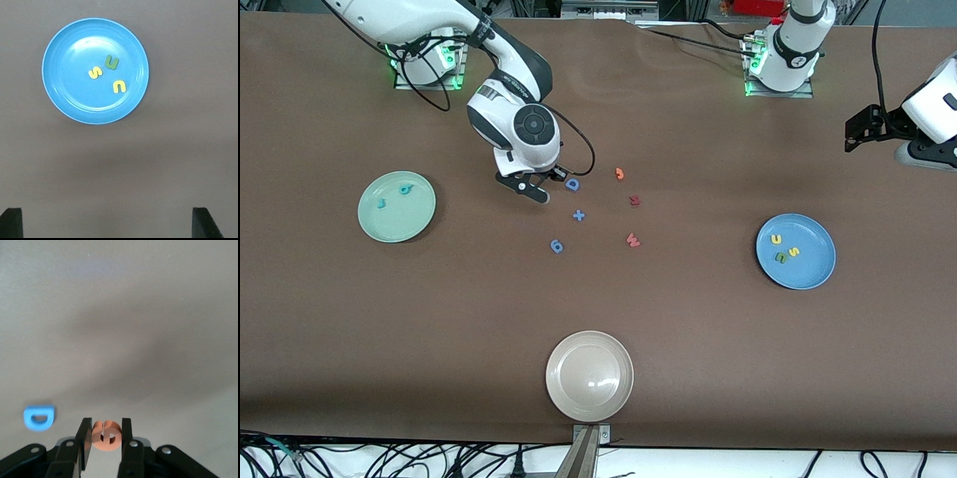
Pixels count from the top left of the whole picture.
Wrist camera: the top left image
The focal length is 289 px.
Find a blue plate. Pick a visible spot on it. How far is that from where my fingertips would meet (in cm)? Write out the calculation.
Where the fingertips would meet: at (108, 214), depth ≈ 16.4 cm
Blue plate: at (72, 87), depth ≈ 55.3 cm
Forward = object depth − fingertip depth = 55.3 − 16.4 = 38.9 cm
Right of the fingertips ≈ -9.3 cm
Down from the fingertips ≈ -9.6 cm
Straight-line distance = √(forward² + right² + down²) = √(38.9² + (-9.3)² + (-9.6)²) = 41.1 cm
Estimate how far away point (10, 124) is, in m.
0.571
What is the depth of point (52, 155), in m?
0.587
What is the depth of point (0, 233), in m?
0.123
